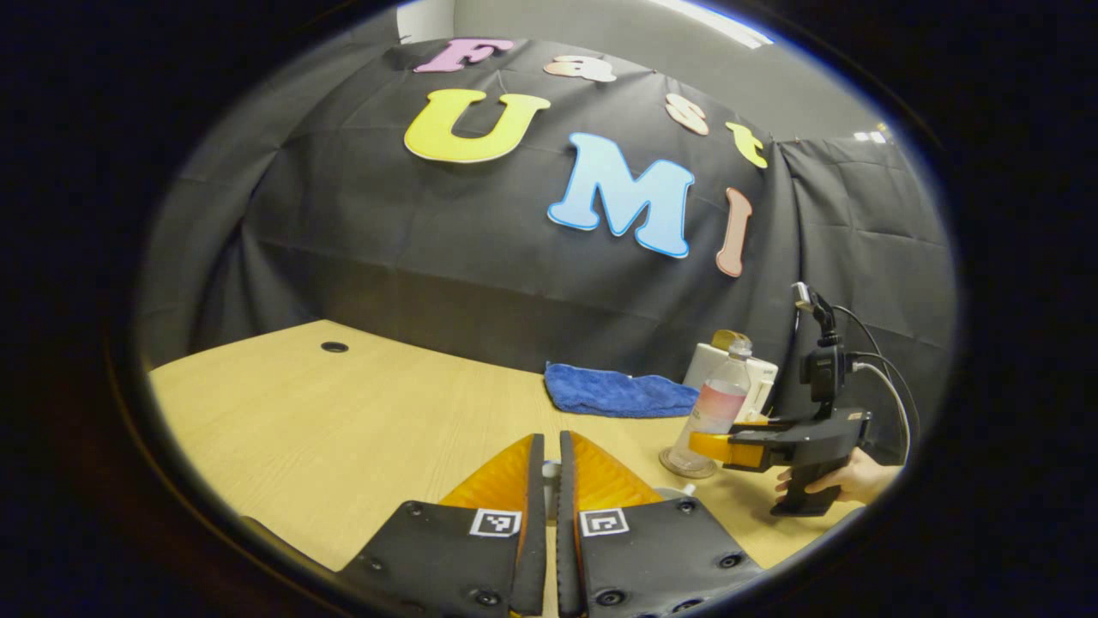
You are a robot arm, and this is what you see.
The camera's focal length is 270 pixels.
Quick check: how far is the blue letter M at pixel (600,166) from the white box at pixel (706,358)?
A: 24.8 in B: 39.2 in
A: 24.8 in
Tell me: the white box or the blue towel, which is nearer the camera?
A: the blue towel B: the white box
A: the blue towel
